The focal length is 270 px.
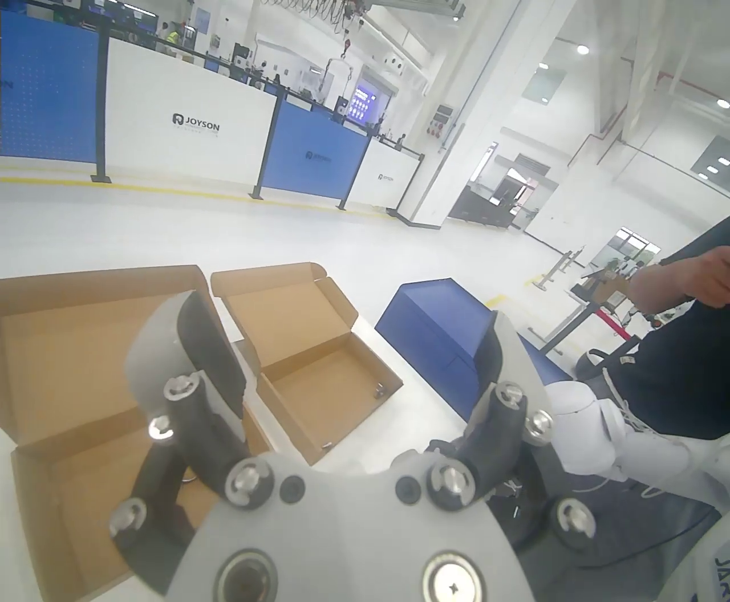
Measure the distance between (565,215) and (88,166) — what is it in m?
8.182

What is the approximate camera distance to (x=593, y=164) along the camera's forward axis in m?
5.636

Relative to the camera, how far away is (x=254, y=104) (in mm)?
2508

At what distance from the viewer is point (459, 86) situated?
3804mm

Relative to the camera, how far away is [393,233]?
4138 mm

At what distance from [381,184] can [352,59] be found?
2.174 metres

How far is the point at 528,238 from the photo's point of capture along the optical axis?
643.8 cm

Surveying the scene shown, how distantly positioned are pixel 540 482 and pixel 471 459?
2.1 cm

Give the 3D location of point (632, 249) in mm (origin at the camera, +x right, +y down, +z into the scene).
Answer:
(5905, -1085, 5435)

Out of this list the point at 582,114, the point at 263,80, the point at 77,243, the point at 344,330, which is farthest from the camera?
the point at 582,114

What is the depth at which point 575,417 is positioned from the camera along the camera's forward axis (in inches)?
12.34

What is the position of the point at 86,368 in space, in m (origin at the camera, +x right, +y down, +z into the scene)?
(-0.434, 0.110, 0.418)

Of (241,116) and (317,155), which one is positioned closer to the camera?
(241,116)

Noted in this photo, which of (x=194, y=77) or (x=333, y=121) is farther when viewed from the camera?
(x=333, y=121)

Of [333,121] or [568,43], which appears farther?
[568,43]

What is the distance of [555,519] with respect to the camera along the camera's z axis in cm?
5.9

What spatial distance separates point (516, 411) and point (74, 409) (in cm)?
57.7

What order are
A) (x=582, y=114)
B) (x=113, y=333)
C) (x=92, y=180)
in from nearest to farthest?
(x=113, y=333)
(x=92, y=180)
(x=582, y=114)

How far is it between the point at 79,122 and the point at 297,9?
147.33 inches

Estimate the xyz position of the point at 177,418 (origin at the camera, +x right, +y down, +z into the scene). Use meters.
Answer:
(-0.048, 0.032, 0.072)

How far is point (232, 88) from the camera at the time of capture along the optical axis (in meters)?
2.323

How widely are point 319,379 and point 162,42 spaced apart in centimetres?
291.1

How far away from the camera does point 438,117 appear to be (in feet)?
13.333
